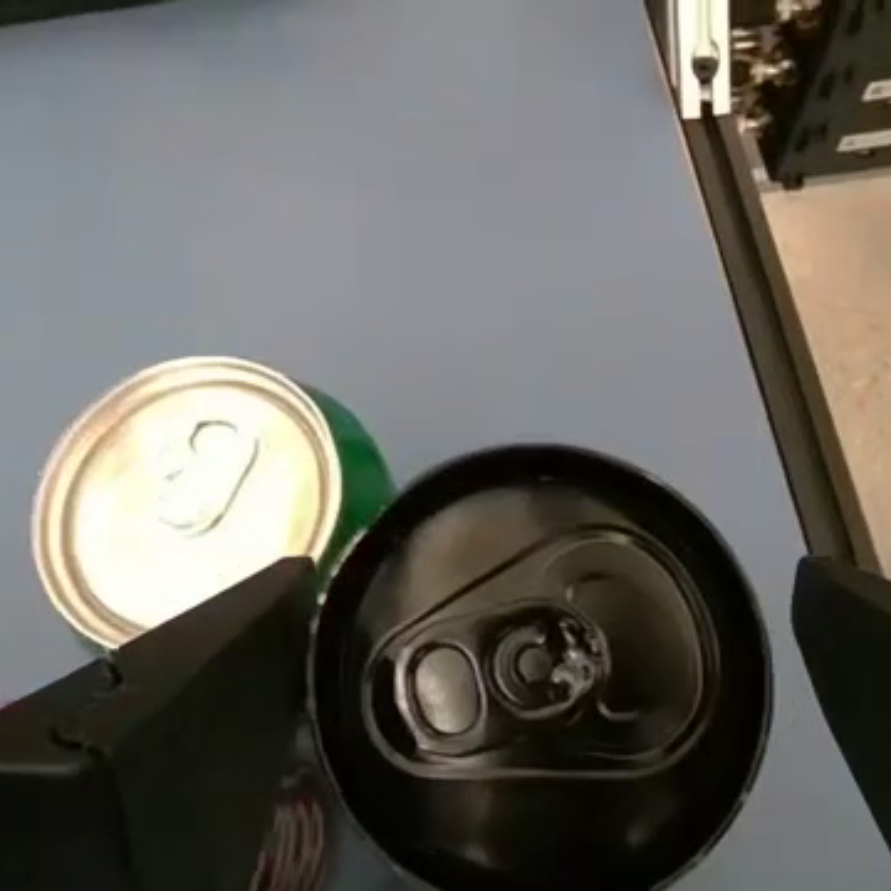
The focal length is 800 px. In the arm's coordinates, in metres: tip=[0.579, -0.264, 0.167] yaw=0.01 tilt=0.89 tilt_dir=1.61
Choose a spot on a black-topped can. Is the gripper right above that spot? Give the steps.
Black-topped can: at (538, 669)
Spot straight below the gripper: (556, 593)
Gap right in the image ≈ -0.003 m
Gap up in the image ≈ -0.013 m
Image right, in the arm's axes = (cos(yaw), sin(yaw)) = (cos(0.01), sin(0.01)) = (1.000, 0.010)
Image up, in the arm's axes = (-sin(yaw), cos(yaw)) = (-0.010, 1.000)
Move = gap right * image right + gap up * image up = -0.003 * (1.000, 0.010) + (-0.013) * (-0.010, 1.000) = (-0.003, -0.013) m
New position = tip + move = (0.579, -0.264) + (-0.003, -0.013) = (0.576, -0.277) m
Length of the move = sqrt((-0.003)^2 + (-0.013)^2) = 0.013 m
Lined up (within 0.02 m)? 0.013 < 0.02, so yes
